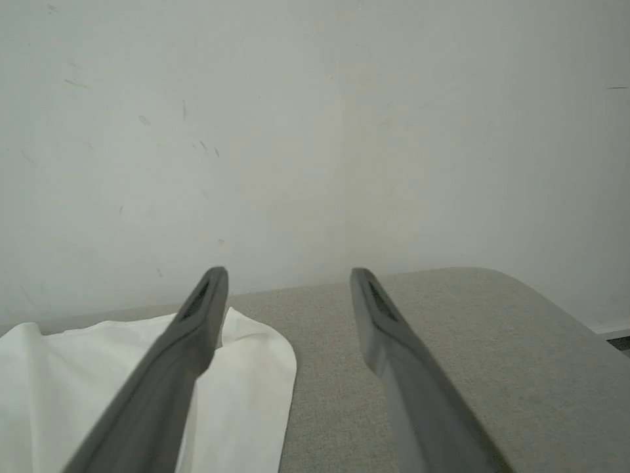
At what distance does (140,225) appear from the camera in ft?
1.707

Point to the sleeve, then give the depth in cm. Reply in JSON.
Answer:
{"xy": [247, 382], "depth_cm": 29.4}

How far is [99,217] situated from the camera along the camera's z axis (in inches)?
19.95

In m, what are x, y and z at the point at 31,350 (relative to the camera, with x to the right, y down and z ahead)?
(-0.326, 0.132, 0.341)

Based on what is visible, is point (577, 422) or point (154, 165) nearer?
point (577, 422)

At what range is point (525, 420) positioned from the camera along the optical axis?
0.260 meters

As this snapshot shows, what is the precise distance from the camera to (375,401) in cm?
27.7

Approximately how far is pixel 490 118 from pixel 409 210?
18.4 cm

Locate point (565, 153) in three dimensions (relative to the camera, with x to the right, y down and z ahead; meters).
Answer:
(0.413, -0.137, 0.555)

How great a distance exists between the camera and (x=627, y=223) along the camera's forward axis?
0.629 meters

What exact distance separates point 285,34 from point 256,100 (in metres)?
0.093

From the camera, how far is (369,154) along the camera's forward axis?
515 mm

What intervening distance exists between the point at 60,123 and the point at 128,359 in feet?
1.190

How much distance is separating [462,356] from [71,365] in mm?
412

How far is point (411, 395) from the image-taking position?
6.9 cm

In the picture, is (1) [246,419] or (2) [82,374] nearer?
(1) [246,419]

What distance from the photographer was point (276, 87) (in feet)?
1.503

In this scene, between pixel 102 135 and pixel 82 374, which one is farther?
pixel 102 135
